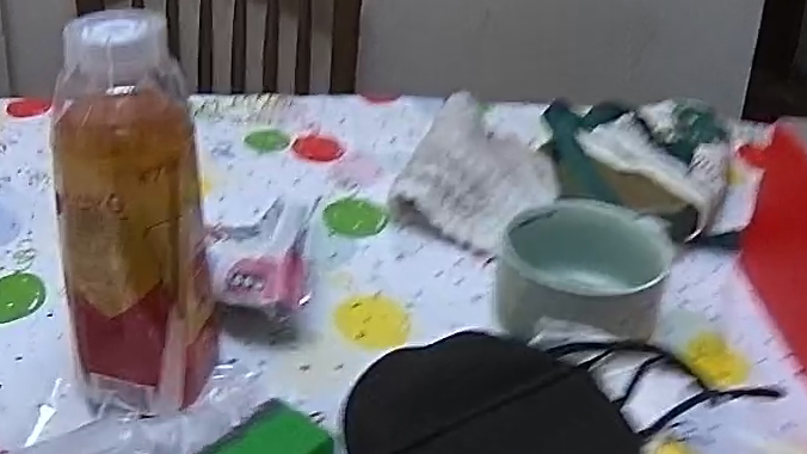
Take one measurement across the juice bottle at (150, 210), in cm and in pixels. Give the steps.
True size: about 6.4 cm
Opposite edges: (58, 221), (202, 205)
Size in pixels = sqrt((202 - 58)^2 + (221 - 205)^2) = 145 px
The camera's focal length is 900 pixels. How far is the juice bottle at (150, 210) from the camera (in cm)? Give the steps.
Depth = focal length * true size / size in pixels = 900 * 6.4 / 145 = 39.7 cm
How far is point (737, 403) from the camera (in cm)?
45.3
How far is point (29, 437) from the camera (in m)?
0.395
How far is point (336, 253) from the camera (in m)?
0.556
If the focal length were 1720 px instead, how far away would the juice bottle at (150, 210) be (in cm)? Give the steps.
Depth = focal length * true size / size in pixels = 1720 * 6.4 / 145 = 75.9 cm
